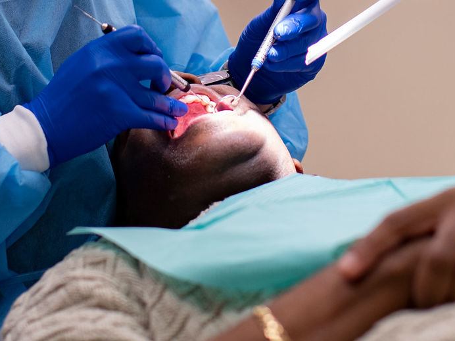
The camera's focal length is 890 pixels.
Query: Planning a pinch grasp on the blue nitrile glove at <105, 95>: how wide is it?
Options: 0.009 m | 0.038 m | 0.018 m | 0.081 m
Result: 0.081 m
